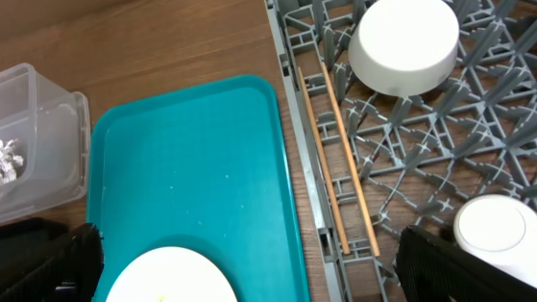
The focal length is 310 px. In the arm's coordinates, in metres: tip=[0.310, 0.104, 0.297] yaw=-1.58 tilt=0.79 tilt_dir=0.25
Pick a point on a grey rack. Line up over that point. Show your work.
Grey rack: at (451, 144)
Spot straight below the gripper: (313, 235)
Offset right in the image ~ 0.161 m
Offset up in the image ~ 0.097 m
Image right, in the arm's axes = (cos(yaw), sin(yaw)) = (cos(-1.58), sin(-1.58)) = (-0.009, -1.000)
Image up, in the arm's axes = (-sin(yaw), cos(yaw)) = (1.000, -0.009)
Move = offset right * image right + offset up * image up = 0.161 * (-0.009, -1.000) + 0.097 * (1.000, -0.009) = (0.096, -0.162) m
Target = tip + move = (0.310, 0.104) + (0.096, -0.162) = (0.406, -0.058) m
Distance to move = sqrt(0.096**2 + (-0.162)**2) = 0.188 m
Lined up to begin with (within 0.02 m)? 0.188 >= 0.02, so no
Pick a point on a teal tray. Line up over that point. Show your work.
Teal tray: at (190, 187)
Spot straight below the gripper: (313, 235)
Offset right in the image ~ -0.167 m
Offset up in the image ~ 0.063 m
Image right, in the arm's axes = (cos(yaw), sin(yaw)) = (cos(-1.58), sin(-1.58)) = (-0.009, -1.000)
Image up, in the arm's axes = (-sin(yaw), cos(yaw)) = (1.000, -0.009)
Move = offset right * image right + offset up * image up = -0.167 * (-0.009, -1.000) + 0.063 * (1.000, -0.009) = (0.065, 0.166) m
Target = tip + move = (0.310, 0.104) + (0.065, 0.166) = (0.375, 0.270) m
Distance to move = sqrt(0.065**2 + 0.166**2) = 0.178 m
Lined up to begin with (within 0.02 m)? 0.178 >= 0.02, so no
